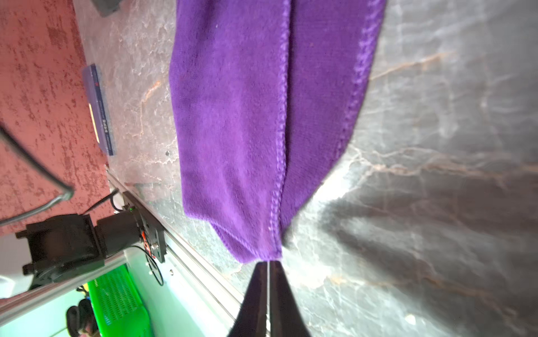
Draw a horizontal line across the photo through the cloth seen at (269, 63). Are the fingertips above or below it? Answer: below
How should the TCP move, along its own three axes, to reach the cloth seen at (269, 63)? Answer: 1 mm to the right, then 88 mm up, then 50 mm forward
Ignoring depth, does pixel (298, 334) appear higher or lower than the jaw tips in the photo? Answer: lower
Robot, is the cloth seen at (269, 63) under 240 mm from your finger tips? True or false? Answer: true
